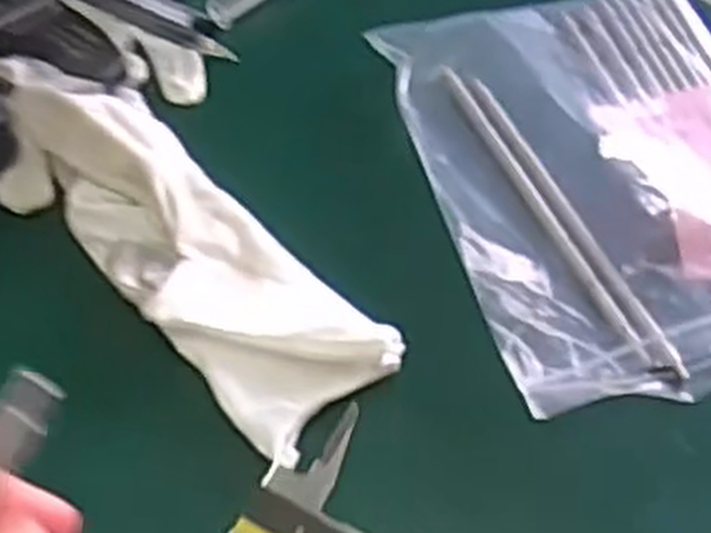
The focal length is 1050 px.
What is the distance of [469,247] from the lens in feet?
1.23

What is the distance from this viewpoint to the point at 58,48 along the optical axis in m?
0.45

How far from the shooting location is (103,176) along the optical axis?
0.40 metres

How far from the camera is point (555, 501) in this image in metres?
0.34

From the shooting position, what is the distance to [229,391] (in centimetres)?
35.2

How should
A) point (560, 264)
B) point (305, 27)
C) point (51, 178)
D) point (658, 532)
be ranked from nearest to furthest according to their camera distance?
point (658, 532) → point (560, 264) → point (51, 178) → point (305, 27)

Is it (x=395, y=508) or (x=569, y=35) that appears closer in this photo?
(x=395, y=508)

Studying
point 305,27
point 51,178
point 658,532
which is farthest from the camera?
point 305,27

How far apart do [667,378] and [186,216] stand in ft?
0.60

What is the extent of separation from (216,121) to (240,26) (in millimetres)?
50

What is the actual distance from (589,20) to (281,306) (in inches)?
7.64

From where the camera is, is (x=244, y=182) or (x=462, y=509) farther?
(x=244, y=182)

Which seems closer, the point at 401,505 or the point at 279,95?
the point at 401,505

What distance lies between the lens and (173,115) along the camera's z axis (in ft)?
1.47

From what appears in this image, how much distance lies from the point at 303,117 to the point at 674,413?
201mm

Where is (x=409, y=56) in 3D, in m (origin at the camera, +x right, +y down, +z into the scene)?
(0.023, -0.084, 0.435)

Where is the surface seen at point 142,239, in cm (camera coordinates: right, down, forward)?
(-7.5, -0.9, 39.4)

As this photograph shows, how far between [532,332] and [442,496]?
63 mm

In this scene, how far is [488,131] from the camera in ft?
1.36

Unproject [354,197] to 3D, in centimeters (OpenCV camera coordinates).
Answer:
(0.0, -2.7, 42.1)

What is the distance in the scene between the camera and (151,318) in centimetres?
36.6

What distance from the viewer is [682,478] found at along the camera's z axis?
330mm

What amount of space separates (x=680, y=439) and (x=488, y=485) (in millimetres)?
67
